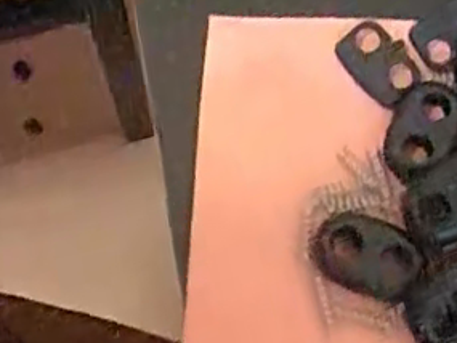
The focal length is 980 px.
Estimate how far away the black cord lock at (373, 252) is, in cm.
19.4
